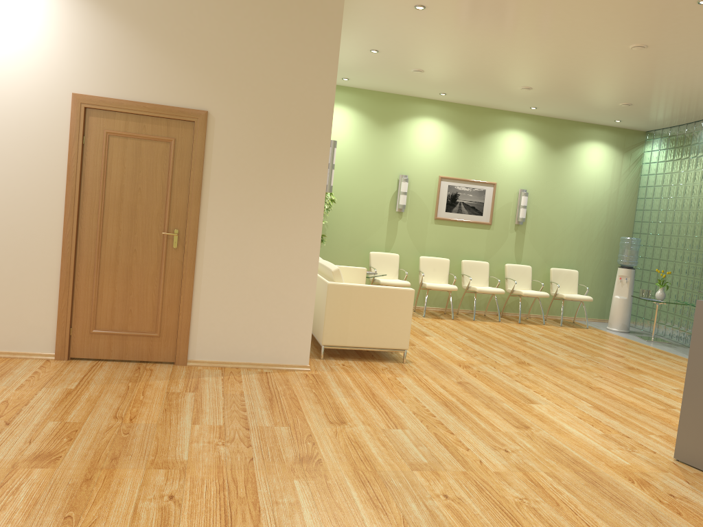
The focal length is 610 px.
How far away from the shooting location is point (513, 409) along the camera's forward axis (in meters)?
4.83

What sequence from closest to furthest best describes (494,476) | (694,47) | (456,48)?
(494,476) < (694,47) < (456,48)

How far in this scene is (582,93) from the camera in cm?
822

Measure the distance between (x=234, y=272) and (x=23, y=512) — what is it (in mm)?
2770

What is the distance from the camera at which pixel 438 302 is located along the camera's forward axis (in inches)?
392

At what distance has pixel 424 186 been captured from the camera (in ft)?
31.8

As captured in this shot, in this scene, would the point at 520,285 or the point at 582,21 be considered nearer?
the point at 582,21

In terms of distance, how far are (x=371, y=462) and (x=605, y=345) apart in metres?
5.82

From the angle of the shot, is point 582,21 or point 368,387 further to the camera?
point 582,21

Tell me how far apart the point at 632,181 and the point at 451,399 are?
732 centimetres

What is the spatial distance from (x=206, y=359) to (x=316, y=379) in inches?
37.3

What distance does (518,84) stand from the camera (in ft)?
26.5

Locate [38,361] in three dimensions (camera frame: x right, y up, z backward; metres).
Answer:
(-2.46, -0.78, -4.79)

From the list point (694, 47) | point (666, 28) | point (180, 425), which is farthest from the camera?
point (694, 47)

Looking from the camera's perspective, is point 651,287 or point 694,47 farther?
point 651,287

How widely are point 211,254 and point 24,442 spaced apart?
217cm

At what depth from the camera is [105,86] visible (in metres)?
4.79

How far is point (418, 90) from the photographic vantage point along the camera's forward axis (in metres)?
9.09

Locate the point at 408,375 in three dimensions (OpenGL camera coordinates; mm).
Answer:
(523, -1023, -5550)

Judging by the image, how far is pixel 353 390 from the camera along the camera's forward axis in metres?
4.91

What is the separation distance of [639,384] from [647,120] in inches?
203

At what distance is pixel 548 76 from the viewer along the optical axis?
7.52 metres

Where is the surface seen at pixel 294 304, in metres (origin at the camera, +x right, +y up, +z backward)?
(-0.49, -0.35, -5.28)
